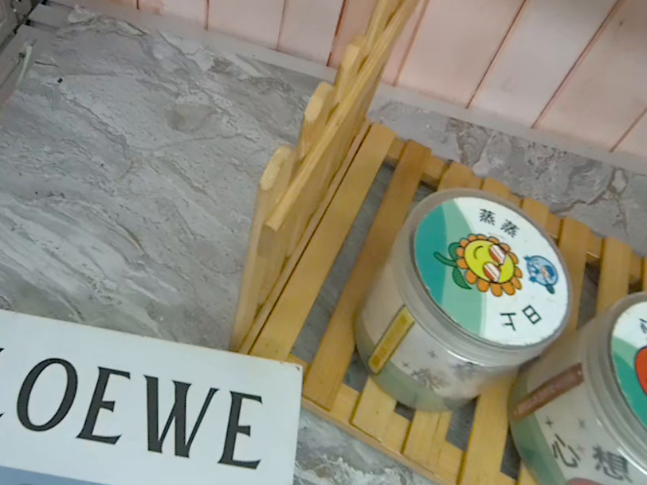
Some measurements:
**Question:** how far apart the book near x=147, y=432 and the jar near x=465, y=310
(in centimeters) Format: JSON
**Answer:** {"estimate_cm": 15.4}

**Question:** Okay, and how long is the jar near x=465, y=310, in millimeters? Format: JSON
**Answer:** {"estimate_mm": 111}

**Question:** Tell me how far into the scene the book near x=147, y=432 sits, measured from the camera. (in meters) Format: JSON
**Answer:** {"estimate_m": 0.249}

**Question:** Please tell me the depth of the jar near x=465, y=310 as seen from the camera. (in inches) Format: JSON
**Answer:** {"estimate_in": 9.2}

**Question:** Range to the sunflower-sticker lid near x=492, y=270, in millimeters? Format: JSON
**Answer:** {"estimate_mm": 245}

